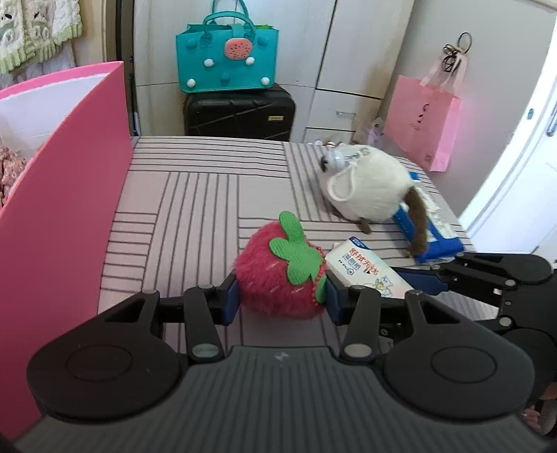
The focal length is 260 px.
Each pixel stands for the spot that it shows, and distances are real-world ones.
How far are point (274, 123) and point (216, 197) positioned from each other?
0.623 meters

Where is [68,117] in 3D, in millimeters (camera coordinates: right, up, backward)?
(-118, 54, -101)

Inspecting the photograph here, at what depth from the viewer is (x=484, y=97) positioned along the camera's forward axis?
0.533m

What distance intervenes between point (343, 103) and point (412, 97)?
33.4 centimetres

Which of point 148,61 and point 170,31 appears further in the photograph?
point 148,61

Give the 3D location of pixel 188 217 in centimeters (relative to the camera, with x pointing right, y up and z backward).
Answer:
(-7.8, -0.2, -21.2)

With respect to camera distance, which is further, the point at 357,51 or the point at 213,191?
the point at 357,51

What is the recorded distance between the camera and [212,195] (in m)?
0.235

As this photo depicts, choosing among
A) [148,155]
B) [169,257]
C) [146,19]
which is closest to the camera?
[169,257]

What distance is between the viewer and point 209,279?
0.177m

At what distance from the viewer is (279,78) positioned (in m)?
0.898

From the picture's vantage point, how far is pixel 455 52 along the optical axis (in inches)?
22.45

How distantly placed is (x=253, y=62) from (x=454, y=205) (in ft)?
2.511

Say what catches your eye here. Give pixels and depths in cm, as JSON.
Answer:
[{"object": "teal felt tote", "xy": [226, 59], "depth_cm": 64.2}, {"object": "striped pink table", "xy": [195, 201], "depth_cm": 22.6}, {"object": "fuzzy red strawberry plush", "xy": [279, 278], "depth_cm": 13.4}, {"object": "tall pink box", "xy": [59, 194], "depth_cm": 9.9}, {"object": "pink paper bag", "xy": [421, 122], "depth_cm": 74.9}, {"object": "black suitcase", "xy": [240, 113], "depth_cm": 73.3}]

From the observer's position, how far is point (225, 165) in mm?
270

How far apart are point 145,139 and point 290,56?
30.40 inches

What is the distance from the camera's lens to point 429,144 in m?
0.716

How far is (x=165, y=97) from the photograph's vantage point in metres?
0.830
